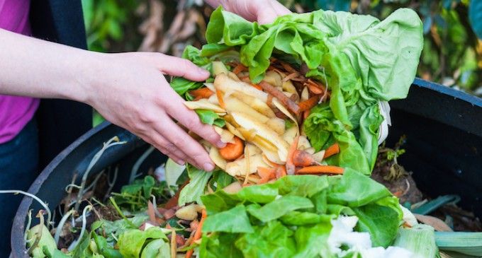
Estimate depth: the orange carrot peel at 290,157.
1.30 metres
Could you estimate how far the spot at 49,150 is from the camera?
1.77 metres
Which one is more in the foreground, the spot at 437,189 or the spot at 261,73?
the spot at 261,73
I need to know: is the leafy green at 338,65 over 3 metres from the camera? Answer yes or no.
no
